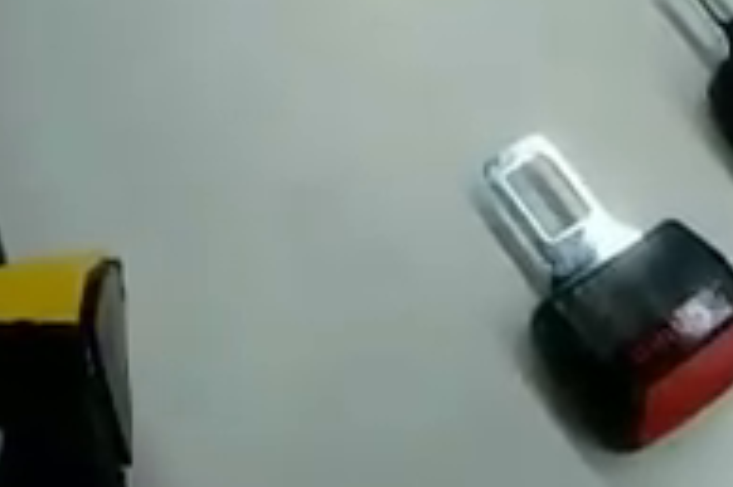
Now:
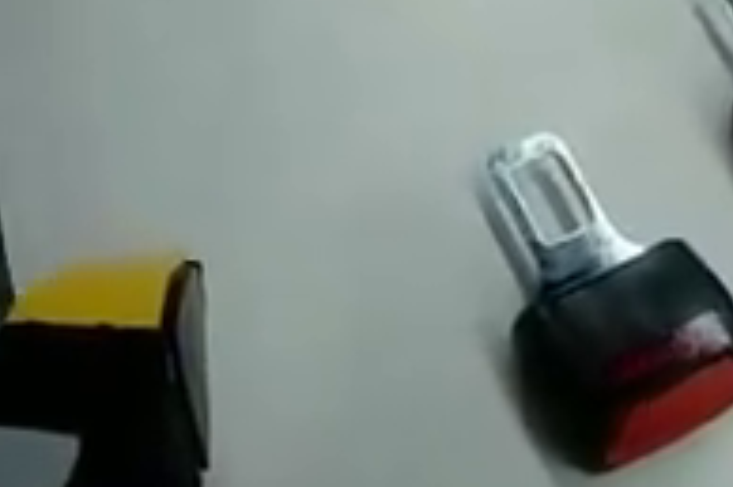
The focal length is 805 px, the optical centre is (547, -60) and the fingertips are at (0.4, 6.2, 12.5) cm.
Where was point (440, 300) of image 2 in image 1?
[450, 303]
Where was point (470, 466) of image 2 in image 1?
[497, 456]
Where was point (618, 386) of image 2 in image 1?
[637, 367]
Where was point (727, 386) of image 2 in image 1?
out of view
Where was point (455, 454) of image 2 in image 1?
[480, 447]
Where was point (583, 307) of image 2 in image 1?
[595, 296]
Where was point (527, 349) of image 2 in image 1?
[547, 342]
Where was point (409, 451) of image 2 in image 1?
[444, 453]
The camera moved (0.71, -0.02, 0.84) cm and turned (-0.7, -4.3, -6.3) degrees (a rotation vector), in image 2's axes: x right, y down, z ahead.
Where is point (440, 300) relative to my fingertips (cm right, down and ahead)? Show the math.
Same point in image 1: (450, 303)
Lens distortion: noticeable, but triangulation still works here
Corrected for the turn = (450, 303) rotated by (0.7, 4.3, 6.3) degrees = (473, 279)
Shift in x = 473 - 440 = 33 px
Pixels from centre = 473 - 547 = -74 px
Depth = (focal length · move right - pixels from centre · move ahead) / shift = (805 · 0.71 - (-74) · 0.84) / 33 = (571.55 - (-62.16)) / 33 = 633.71 / 33 = 19.2 cm
Right of the camera ≈ -2.8 cm
Down from the camera ≈ 9.3 cm
From the fingertips = (right, down, depth) - fingertips = (-2.8, 9.3, 19.2) - (0.4, 6.2, 12.5) = (-3.2, 3.1, 6.7) cm
Would the fingertips close on that exact spot? no
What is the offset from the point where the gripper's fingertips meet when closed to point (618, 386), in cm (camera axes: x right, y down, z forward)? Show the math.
Same point in image 1: (637, 367)
Lens distortion: too large to triangulate
Depth by eye ≈ 15.9 cm
Right of the camera ≈ 1.6 cm
Down from the camera ≈ 10.0 cm
From the fingertips = (right, down, depth) - fingertips = (1.6, 10.0, 15.9) - (0.4, 6.2, 12.5) = (1.2, 3.8, 3.4) cm
Would the fingertips close on that exact spot? no
